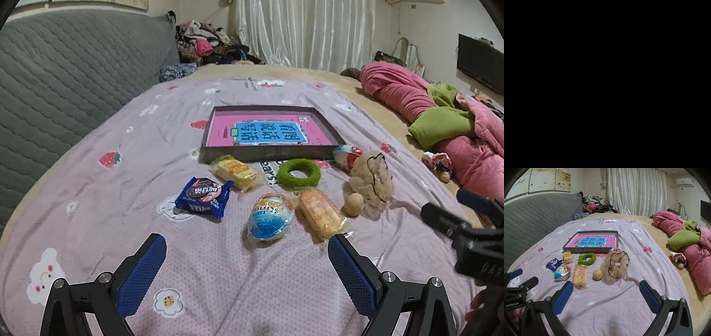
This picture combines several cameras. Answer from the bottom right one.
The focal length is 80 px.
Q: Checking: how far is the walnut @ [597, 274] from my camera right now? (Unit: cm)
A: approximately 24.3 centimetres
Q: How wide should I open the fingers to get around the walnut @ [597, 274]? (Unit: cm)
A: approximately 3.2 centimetres
